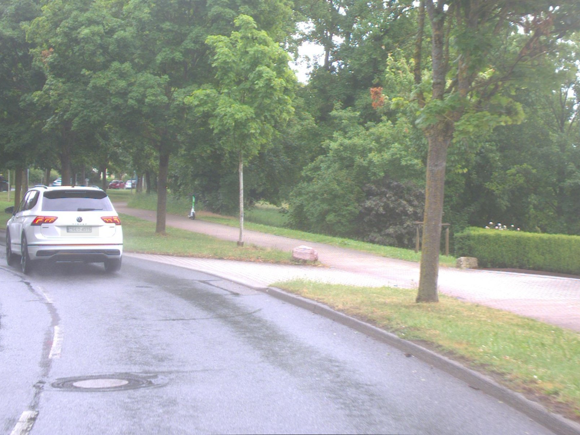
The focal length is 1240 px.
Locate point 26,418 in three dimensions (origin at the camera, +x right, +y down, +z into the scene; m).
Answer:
(-1.80, 1.37, 8.51)

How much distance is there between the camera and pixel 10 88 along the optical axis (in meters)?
45.3

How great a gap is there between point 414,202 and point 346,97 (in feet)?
36.7

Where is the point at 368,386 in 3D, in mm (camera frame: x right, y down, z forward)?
(632, 1351, 9974)

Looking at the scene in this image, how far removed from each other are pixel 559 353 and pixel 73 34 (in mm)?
25776

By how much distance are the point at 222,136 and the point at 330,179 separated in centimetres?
1813

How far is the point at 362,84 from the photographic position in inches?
2469

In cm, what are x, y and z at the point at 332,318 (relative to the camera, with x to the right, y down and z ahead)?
(51, 121, 1492)

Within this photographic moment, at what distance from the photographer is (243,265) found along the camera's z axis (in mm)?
25900

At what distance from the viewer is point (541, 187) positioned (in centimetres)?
7399

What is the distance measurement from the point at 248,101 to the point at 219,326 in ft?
57.9

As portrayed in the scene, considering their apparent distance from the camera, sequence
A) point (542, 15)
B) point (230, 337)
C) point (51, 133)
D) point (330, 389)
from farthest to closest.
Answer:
point (51, 133) > point (542, 15) > point (230, 337) > point (330, 389)

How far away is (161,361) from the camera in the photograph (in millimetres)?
11460

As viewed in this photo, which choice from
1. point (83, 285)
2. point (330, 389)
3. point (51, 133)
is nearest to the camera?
point (330, 389)

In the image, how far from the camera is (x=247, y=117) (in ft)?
101

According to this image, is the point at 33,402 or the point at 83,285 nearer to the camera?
the point at 33,402

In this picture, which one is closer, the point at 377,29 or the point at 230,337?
the point at 230,337

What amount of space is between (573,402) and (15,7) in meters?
39.0

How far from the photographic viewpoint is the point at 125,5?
39079 millimetres

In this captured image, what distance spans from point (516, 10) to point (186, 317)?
18.8ft

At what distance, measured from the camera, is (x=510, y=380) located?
9.55 m

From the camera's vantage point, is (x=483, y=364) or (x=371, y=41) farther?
(x=371, y=41)

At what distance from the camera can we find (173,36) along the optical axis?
129 ft
